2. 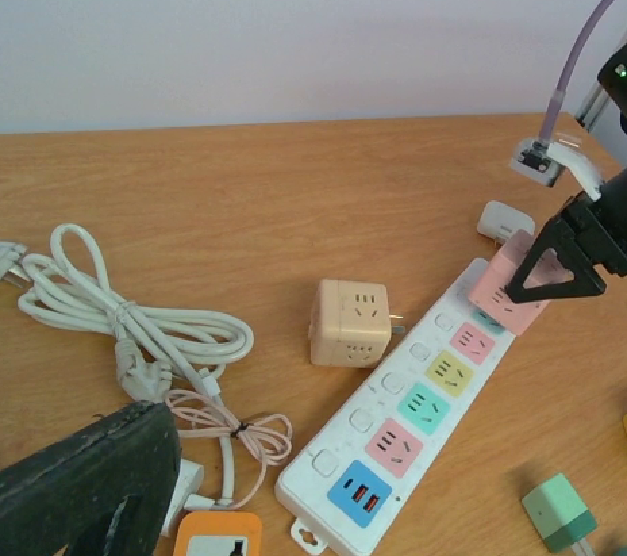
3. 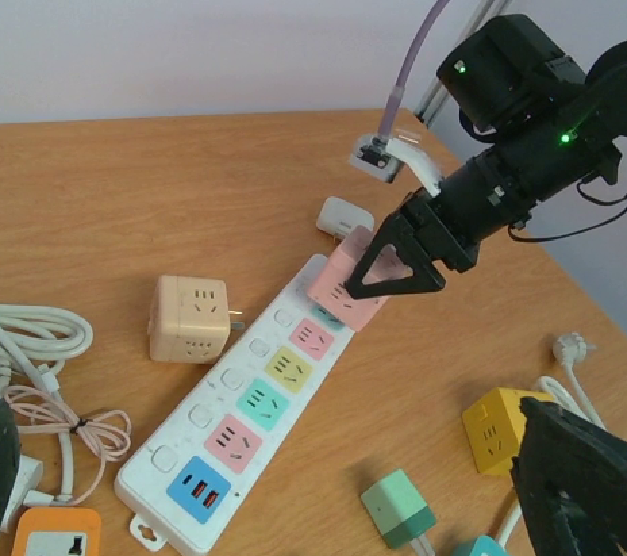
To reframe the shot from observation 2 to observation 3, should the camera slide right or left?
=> Right
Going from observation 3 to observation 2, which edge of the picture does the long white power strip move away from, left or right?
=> Left
